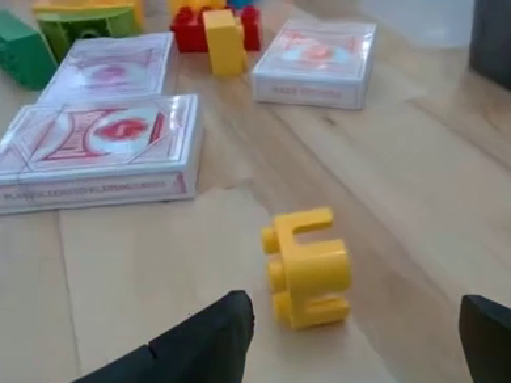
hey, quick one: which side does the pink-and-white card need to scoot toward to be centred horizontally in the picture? right
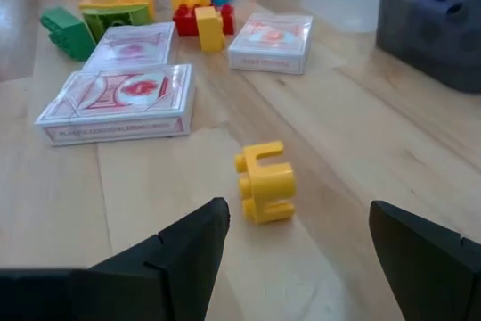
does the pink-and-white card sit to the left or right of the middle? left
